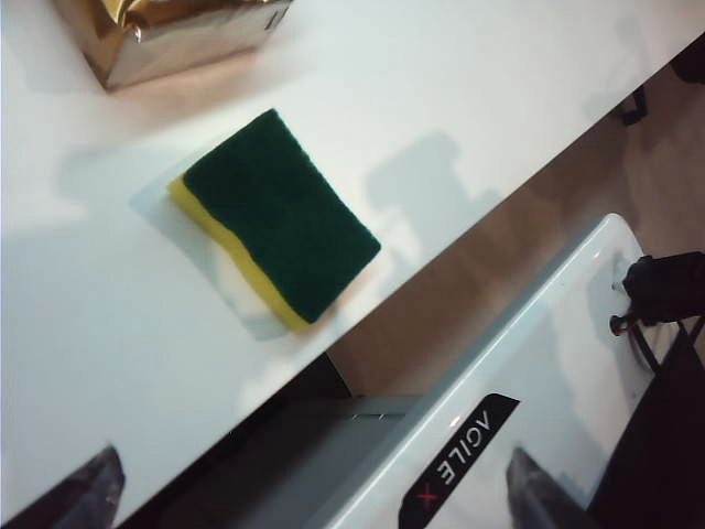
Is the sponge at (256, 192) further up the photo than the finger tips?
Yes.
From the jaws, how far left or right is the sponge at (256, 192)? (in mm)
48 mm to the left.
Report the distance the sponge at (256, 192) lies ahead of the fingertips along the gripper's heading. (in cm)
Approximately 18.3 cm.
